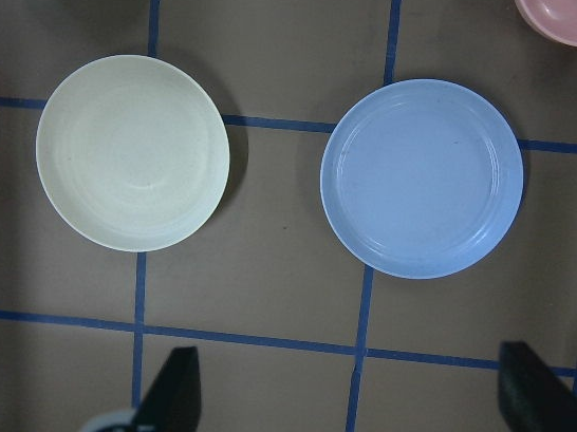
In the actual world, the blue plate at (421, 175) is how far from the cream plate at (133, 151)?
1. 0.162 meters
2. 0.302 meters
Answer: 2
